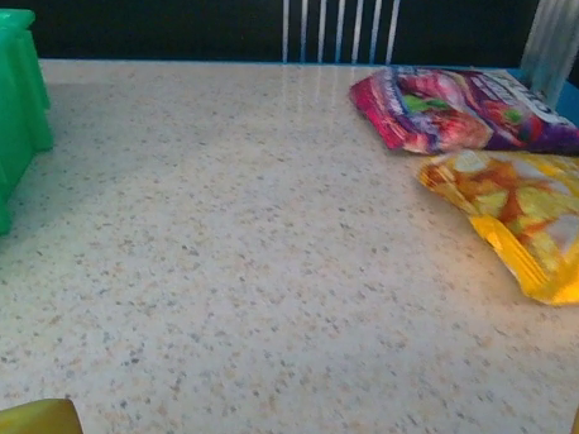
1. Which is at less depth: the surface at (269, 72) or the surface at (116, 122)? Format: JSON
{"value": "surface at (116, 122)"}
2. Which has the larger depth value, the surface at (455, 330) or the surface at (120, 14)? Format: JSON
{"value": "surface at (120, 14)"}
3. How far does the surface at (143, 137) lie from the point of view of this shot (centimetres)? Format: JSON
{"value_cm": 35.7}
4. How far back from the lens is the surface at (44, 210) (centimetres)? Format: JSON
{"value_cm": 28.3}
